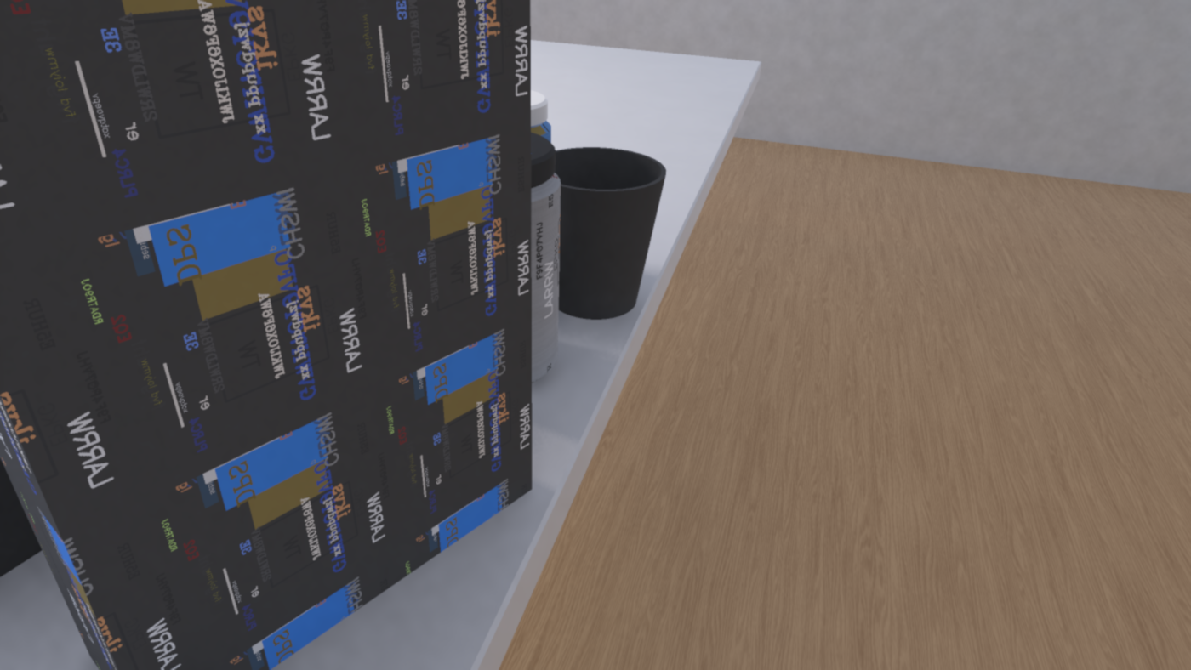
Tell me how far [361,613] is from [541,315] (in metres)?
0.185

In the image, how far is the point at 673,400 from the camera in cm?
149.4

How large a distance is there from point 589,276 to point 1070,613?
983 mm

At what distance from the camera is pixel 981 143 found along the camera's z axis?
279.6cm

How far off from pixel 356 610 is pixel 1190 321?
7.120 feet

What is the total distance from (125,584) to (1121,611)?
1273 mm

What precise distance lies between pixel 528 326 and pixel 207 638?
0.539 feet

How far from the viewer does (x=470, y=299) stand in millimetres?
301

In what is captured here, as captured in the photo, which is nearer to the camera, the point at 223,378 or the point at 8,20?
the point at 8,20

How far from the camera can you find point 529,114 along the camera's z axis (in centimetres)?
28.8

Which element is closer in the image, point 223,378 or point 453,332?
point 223,378

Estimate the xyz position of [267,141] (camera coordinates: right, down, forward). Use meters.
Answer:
(-0.091, -0.054, 0.216)

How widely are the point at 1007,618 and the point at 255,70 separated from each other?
1.188 meters

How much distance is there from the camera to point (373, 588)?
320mm

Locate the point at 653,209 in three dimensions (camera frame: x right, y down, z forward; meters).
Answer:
(0.038, -0.081, 0.503)

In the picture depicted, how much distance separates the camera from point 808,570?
1137mm

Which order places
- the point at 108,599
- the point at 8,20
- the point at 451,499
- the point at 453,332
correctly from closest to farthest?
the point at 8,20 → the point at 108,599 → the point at 453,332 → the point at 451,499

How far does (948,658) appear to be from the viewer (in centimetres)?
101.7

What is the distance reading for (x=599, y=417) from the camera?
451 mm

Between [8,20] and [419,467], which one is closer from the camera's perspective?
[8,20]

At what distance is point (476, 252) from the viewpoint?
0.964 ft

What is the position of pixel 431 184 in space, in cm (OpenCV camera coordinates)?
(-5.6, -5.1, 26.6)

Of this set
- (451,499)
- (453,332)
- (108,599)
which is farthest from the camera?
(451,499)
